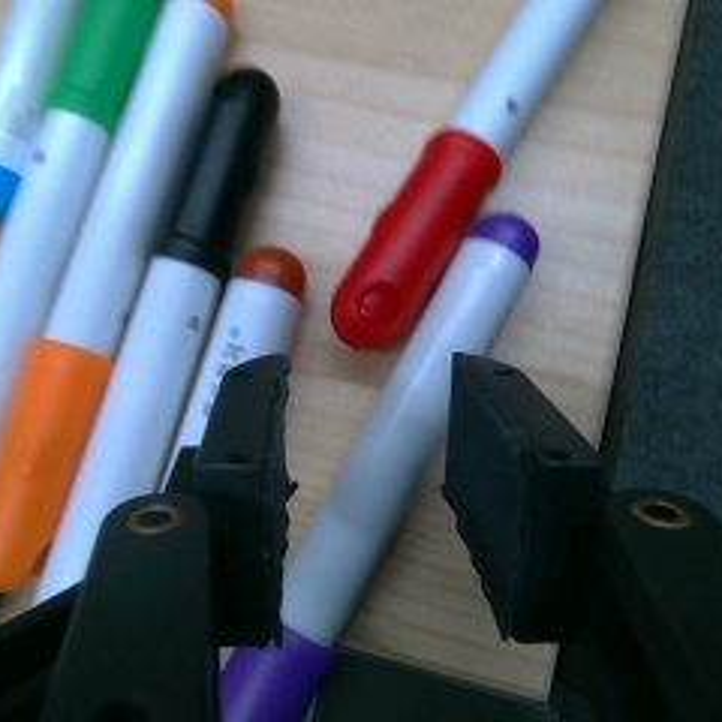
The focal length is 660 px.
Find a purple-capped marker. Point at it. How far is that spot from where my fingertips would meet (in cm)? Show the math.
Where the fingertips would meet: at (363, 399), depth ≈ 11.2 cm
Purple-capped marker: at (275, 675), depth ≈ 11.6 cm
Forward = object depth − fingertip depth = 11.6 − 11.2 = 0.4 cm
Right of the fingertips ≈ -1.5 cm
Down from the fingertips ≈ 4.9 cm
Distance = √(forward² + right² + down²) = √(0.4² + (-1.5)² + 4.9²) = 5.1 cm
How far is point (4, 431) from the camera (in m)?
0.12
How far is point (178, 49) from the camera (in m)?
0.13
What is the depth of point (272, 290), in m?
0.12
